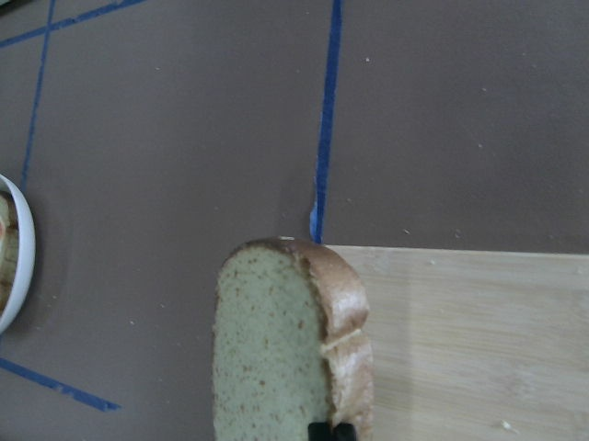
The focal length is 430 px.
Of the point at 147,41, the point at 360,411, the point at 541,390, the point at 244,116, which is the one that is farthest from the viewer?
the point at 147,41

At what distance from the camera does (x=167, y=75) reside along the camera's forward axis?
1.328 feet

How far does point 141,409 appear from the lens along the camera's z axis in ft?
1.21

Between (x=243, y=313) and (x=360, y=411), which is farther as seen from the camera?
(x=243, y=313)

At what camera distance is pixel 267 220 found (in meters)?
0.33

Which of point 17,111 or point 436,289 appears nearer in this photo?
point 436,289

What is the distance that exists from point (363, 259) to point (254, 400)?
0.12m

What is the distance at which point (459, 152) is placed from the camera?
0.867 feet

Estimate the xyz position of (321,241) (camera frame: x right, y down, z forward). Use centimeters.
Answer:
(1.8, 1.6, 30.3)

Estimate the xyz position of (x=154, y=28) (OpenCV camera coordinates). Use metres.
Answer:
(-0.141, -0.191, 0.423)

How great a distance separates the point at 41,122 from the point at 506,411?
543 millimetres

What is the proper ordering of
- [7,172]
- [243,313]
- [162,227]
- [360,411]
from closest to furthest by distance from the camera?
[360,411] → [243,313] → [162,227] → [7,172]

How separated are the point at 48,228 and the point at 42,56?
0.22 metres

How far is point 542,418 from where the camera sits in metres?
0.21

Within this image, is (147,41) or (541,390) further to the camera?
(147,41)

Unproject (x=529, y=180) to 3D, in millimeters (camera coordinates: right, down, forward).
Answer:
(134, -22, 243)

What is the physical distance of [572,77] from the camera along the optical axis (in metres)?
0.24

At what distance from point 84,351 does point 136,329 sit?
77 millimetres

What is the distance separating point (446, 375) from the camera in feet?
0.77

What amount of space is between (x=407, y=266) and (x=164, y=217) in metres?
0.23

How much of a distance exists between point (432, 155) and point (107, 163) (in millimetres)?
323

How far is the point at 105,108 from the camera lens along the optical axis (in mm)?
446

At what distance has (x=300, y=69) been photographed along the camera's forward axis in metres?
0.33
